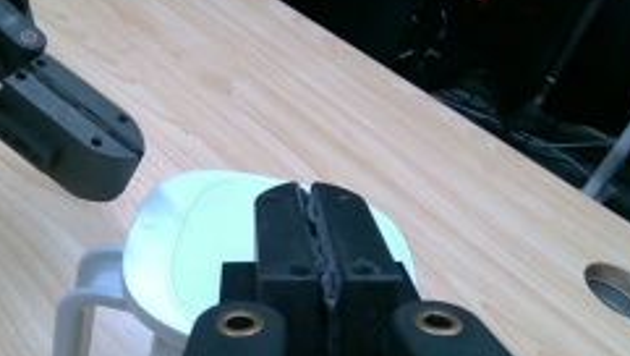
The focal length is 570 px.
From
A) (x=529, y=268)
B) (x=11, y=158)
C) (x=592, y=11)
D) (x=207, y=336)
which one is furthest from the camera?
(x=592, y=11)

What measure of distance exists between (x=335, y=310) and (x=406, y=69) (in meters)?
1.782

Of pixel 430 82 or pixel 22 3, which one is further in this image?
pixel 430 82

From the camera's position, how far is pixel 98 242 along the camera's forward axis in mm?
302

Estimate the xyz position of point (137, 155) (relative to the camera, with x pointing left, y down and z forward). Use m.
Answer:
(0.049, -0.006, 0.153)

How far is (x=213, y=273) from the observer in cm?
15.1

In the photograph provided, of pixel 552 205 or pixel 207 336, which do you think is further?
pixel 552 205

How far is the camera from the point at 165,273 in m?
0.150

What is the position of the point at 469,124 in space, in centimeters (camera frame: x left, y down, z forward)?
(-13.5, -4.7, 52.1)

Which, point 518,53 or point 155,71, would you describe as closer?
point 155,71

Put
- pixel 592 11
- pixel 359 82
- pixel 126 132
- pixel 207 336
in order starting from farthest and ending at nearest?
1. pixel 592 11
2. pixel 359 82
3. pixel 126 132
4. pixel 207 336

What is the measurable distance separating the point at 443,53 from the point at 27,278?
1765 mm

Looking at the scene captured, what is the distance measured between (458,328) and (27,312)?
0.247 meters

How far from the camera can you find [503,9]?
1880mm

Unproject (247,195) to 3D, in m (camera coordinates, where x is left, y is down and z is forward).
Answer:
(0.022, 0.005, 0.182)

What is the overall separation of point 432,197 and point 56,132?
31.2cm

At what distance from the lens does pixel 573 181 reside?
5.762ft

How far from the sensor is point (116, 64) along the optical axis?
0.449m

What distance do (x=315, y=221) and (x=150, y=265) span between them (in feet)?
0.239

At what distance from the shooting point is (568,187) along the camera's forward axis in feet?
1.563

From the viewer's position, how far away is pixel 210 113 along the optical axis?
1.402ft

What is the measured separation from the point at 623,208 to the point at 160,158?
1.643m

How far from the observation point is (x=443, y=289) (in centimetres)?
34.4
